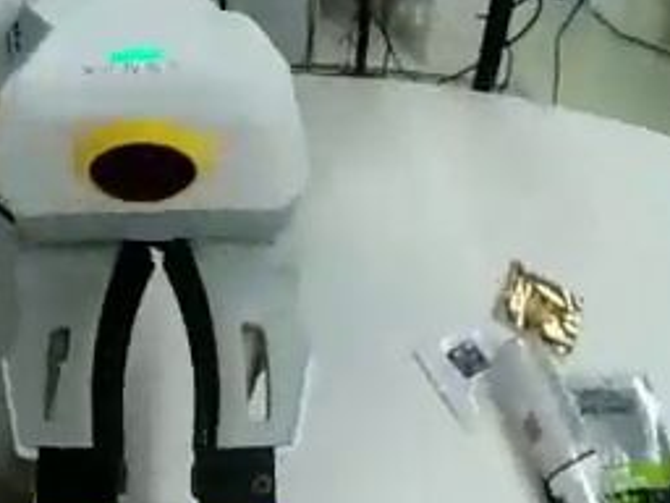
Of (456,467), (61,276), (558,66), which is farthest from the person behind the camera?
(558,66)

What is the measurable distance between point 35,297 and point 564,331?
0.345m

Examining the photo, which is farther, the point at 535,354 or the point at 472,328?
the point at 472,328

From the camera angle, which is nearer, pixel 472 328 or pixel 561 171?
pixel 472 328

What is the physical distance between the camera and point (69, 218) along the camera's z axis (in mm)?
128

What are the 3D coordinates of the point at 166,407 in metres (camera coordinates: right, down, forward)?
(-0.093, 0.087, 0.291)

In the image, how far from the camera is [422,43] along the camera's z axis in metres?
2.015

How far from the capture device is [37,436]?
0.414ft

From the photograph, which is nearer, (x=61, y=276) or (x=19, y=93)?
(x=19, y=93)

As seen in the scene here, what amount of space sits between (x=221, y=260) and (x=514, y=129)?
47.0cm

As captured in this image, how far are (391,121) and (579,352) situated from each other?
265 millimetres

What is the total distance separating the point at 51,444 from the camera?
0.415 ft

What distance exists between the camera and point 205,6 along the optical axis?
0.113 m

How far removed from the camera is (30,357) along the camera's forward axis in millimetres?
134

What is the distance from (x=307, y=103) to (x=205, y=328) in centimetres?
40.4

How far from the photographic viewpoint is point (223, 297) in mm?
153

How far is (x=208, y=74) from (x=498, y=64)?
2.631ft

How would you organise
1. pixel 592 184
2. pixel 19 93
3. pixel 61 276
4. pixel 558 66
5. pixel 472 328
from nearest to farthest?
pixel 19 93 → pixel 61 276 → pixel 472 328 → pixel 592 184 → pixel 558 66

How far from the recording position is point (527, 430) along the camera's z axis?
0.302 m

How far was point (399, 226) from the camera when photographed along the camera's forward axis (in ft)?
1.369

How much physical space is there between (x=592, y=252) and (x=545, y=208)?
56 mm

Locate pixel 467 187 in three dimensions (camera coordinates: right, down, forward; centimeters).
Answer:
(11.5, -5.7, 46.6)

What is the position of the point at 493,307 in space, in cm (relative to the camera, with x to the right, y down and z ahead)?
(11.2, 3.4, 37.9)
